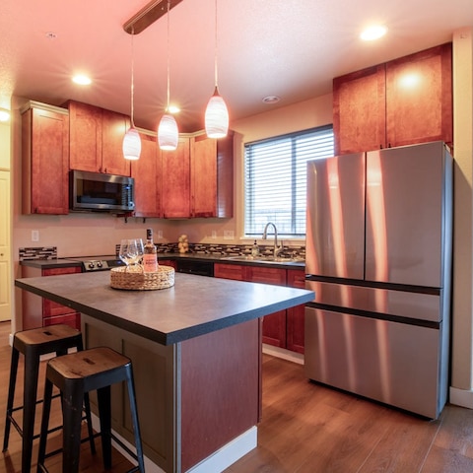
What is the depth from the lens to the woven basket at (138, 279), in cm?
181.4
